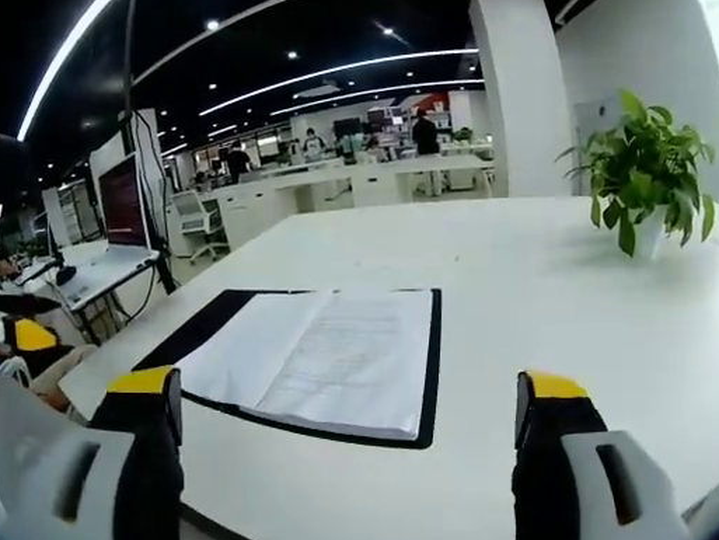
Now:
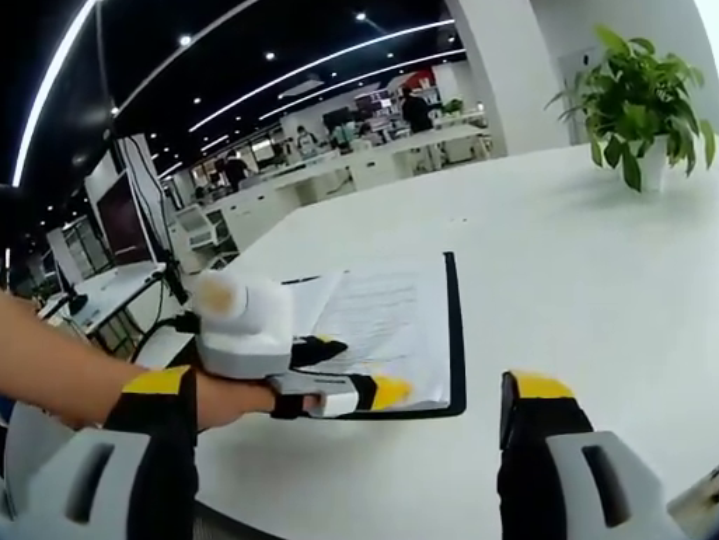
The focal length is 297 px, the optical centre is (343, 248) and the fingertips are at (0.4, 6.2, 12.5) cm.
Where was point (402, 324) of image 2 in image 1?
[383, 353]
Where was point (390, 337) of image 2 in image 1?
[369, 364]
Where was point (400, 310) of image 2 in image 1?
[382, 339]
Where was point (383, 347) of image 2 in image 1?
[361, 372]
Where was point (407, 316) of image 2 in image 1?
[388, 346]
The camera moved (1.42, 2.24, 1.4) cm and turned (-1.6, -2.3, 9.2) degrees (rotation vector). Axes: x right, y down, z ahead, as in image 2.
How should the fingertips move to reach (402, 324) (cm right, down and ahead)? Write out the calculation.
In image 1: (383, 353)
Lens distortion: too large to triangulate
Depth by eye: about 34.9 cm
Right of the camera: about 7.3 cm
Down from the camera: about 9.3 cm
From the fingertips = (right, down, depth) - fingertips = (7.3, 9.3, 34.9) - (0.4, 6.2, 12.5) = (6.9, 3.1, 22.4) cm
Is that point where the fingertips would close? no
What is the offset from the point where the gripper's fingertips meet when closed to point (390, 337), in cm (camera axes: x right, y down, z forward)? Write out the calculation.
In image 1: (369, 364)
Lens distortion: too large to triangulate
Depth by eye: about 33.5 cm
Right of the camera: about 5.5 cm
Down from the camera: about 10.4 cm
From the fingertips = (right, down, depth) - fingertips = (5.5, 10.4, 33.5) - (0.4, 6.2, 12.5) = (5.1, 4.2, 21.0) cm
Is that point where the fingertips would close? no
